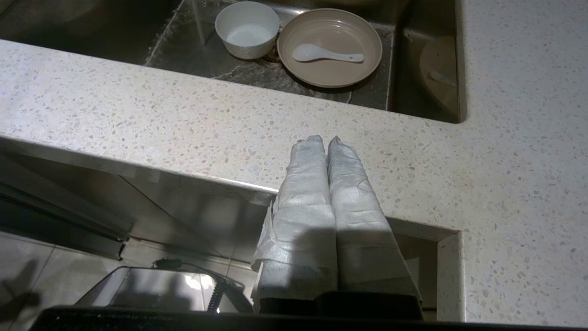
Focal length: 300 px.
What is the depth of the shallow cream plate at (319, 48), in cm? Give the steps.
Physical size ≈ 18.3 cm
Opposite edges: (277, 48), (381, 48)
Apparent size = 381 - 277 = 104 px
Depth = focal length · physical size / apparent size = 300 · 18.3 / 104 = 52.8 cm
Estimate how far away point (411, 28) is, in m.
0.53
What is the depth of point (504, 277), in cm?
18.2
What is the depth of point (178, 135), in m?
0.21
